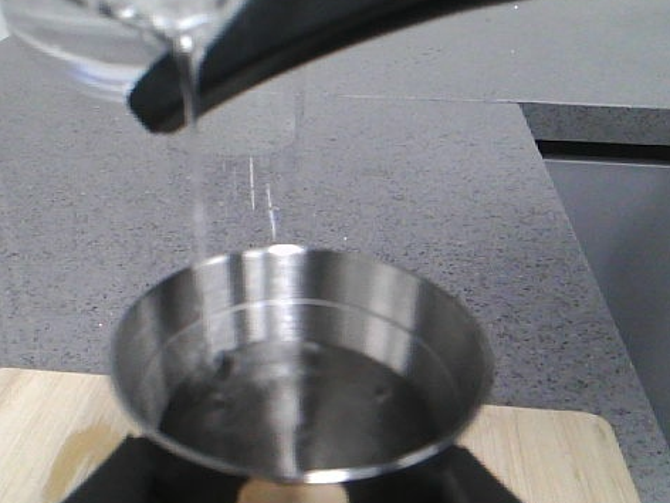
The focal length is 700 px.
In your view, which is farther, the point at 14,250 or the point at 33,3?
the point at 14,250

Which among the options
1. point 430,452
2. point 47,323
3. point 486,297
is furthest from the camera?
point 486,297

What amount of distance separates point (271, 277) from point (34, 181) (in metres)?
0.48

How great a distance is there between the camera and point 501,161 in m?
0.59

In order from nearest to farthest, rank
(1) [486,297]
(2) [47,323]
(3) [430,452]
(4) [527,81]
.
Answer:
(3) [430,452]
(2) [47,323]
(1) [486,297]
(4) [527,81]

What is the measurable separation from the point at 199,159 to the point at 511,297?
288 millimetres

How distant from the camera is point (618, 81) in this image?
797 millimetres

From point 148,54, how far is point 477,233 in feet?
1.37

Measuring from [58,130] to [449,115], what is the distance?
367 millimetres

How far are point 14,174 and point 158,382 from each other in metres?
0.51

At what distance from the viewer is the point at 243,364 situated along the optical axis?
109 mm

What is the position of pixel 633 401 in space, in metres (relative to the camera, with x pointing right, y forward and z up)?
(0.142, 0.346, -0.071)

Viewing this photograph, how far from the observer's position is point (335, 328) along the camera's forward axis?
10.9 cm

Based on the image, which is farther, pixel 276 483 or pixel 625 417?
pixel 625 417

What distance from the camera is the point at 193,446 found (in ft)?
0.34

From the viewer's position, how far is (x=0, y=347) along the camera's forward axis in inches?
14.17

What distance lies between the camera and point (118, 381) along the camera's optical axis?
0.08 metres

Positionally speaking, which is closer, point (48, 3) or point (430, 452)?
point (48, 3)

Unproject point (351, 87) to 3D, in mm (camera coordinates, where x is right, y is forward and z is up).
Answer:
(17, 756, 177)

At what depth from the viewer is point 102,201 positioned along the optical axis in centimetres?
50.7

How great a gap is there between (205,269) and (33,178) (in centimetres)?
49.1

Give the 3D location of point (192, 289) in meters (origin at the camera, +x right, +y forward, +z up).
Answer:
(-0.021, 0.100, -0.005)

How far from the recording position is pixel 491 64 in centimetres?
84.5
